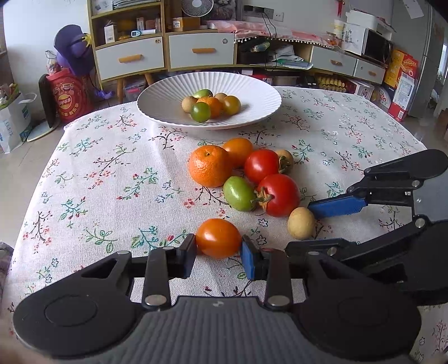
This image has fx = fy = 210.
- To get the floral cloth near (115, 186) more centred, should the arm rotate the camera a bit left?
- yes
- The red bucket near (69, 89) gets reached by a sideways scan starting at the image centre if the scan goes which way, right or left?
- left
